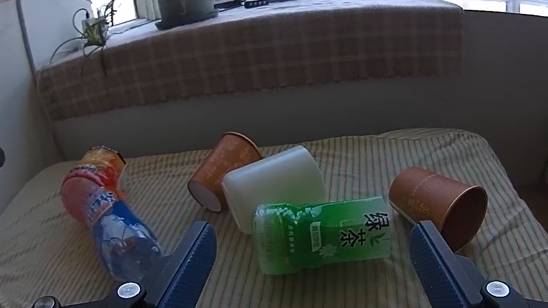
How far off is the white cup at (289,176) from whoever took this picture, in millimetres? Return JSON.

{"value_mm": 320}

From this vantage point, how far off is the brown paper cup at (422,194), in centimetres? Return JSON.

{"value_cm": 28.3}

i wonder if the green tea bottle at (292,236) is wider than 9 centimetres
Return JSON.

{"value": false}

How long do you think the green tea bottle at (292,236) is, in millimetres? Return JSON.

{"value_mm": 114}

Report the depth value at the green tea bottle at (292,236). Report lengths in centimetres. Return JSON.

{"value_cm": 25.2}

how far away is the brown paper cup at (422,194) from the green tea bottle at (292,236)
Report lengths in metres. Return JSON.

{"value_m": 0.125}

